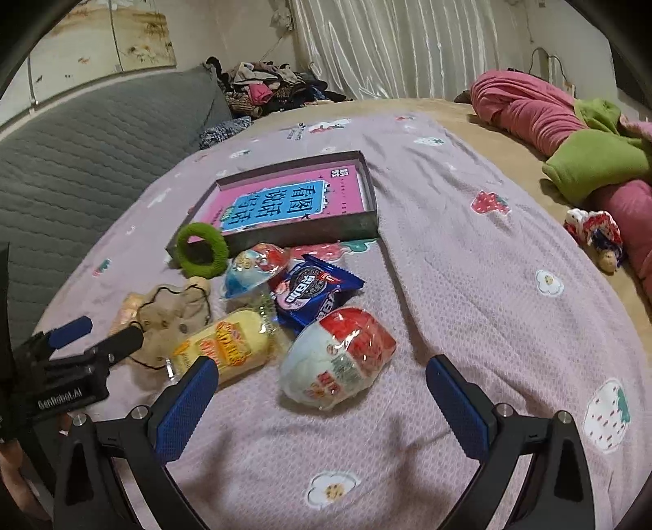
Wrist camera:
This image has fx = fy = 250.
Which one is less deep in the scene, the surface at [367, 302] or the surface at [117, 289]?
surface at [367, 302]
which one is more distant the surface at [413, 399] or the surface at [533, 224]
surface at [533, 224]
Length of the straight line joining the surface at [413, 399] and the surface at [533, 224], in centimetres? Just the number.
28.3
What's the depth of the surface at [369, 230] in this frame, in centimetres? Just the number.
28.3
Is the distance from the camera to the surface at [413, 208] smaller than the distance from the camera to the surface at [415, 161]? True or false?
True
